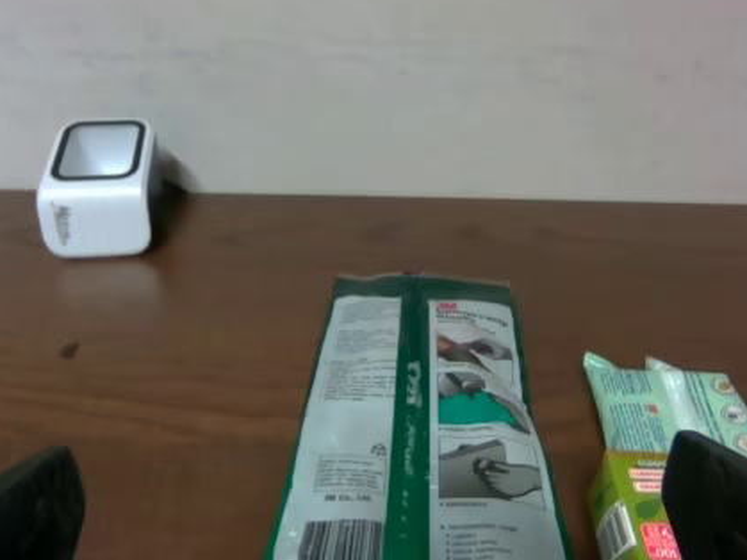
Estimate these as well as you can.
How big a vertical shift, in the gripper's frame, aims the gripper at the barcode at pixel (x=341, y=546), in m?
0.140 down
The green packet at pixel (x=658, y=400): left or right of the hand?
right
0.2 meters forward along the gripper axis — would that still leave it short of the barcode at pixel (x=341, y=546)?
No
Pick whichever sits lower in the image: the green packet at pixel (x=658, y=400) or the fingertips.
The fingertips
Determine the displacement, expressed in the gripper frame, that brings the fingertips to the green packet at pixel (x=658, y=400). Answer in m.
0.164 right; 0.123 down; 0.192 forward
